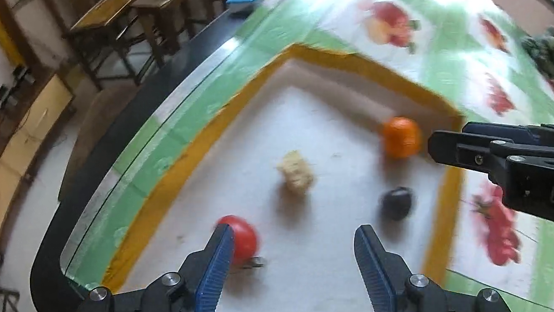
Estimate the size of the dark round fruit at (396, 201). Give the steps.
True size ≈ 2.7 cm
Edges: (396, 187), (396, 222)
Size in pixels = 222 - 187 = 35 px
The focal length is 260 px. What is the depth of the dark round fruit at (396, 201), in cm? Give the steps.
Depth = focal length × true size / size in pixels = 260 × 2.7 / 35 = 20.1 cm
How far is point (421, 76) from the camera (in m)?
0.28
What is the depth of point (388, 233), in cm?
19.1
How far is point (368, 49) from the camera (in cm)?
27.9
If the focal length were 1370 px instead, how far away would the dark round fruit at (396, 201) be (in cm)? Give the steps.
Depth = focal length × true size / size in pixels = 1370 × 2.7 / 35 = 105.7 cm
